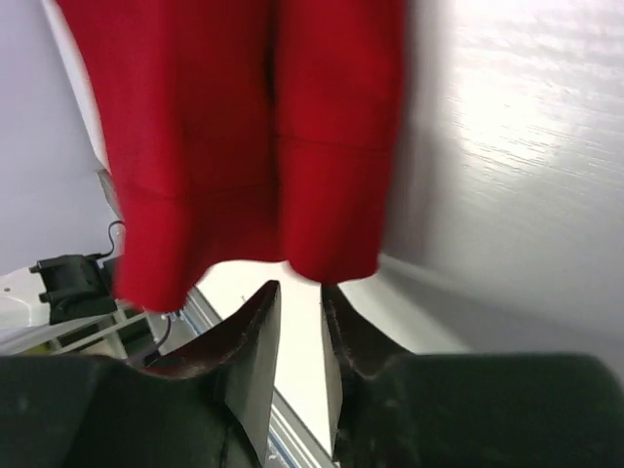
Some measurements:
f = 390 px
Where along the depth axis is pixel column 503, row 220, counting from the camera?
0.099 metres.

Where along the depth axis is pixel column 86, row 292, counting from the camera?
0.501 metres.

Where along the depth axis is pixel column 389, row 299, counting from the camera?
0.149 metres.

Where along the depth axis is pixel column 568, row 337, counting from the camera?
0.096 metres.

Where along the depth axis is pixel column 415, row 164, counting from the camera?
0.116 metres.

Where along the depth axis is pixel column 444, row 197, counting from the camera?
0.112 metres.

